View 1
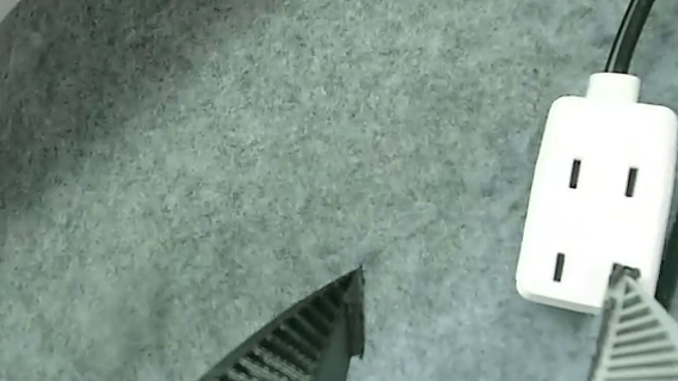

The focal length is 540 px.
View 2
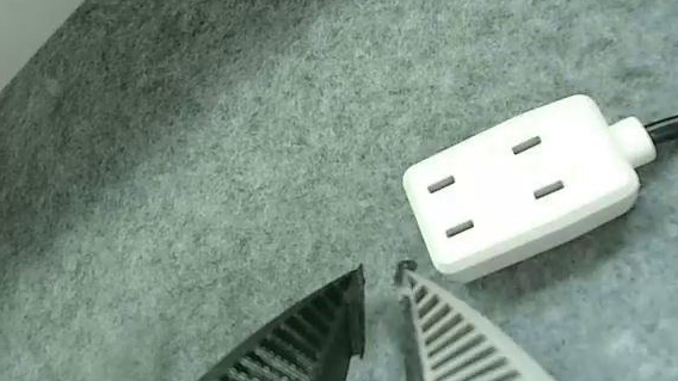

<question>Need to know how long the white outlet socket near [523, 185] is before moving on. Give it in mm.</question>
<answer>About 55 mm.</answer>
